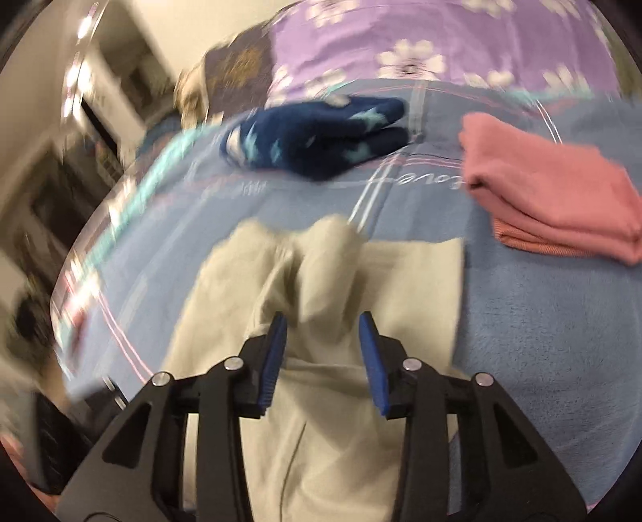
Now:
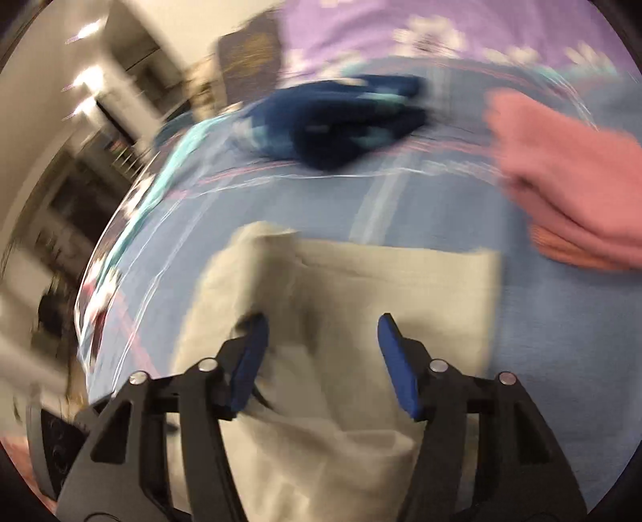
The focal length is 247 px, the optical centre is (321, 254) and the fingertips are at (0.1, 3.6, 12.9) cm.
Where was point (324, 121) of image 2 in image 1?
[312, 136]
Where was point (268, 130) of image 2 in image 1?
[258, 143]
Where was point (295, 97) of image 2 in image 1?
[286, 114]
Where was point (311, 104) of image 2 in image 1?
[300, 120]
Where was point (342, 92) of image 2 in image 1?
[329, 110]
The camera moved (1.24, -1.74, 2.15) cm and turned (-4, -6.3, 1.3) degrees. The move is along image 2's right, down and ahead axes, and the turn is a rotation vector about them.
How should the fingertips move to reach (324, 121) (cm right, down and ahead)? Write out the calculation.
Same point in image 1: (312, 136)
Lens distortion: too large to triangulate
Estimated depth ≈ 21.7 cm
Right of the camera ≈ 0.3 cm
Down from the camera ≈ -13.0 cm
Offset = (right, down, depth) - fingertips = (0.3, -13.0, 21.7) - (0.1, 3.6, 12.9) = (0.2, -16.6, 8.8) cm
Between the fingers? no
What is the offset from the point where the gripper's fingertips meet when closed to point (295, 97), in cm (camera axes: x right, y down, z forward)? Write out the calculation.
Same point in image 1: (286, 114)
Lens distortion: too large to triangulate
Estimated depth ≈ 22.7 cm
Right of the camera ≈ -2.7 cm
Down from the camera ≈ -16.9 cm
Offset = (right, down, depth) - fingertips = (-2.7, -16.9, 22.7) - (0.1, 3.6, 12.9) = (-2.8, -20.5, 9.8) cm
Between the fingers? no
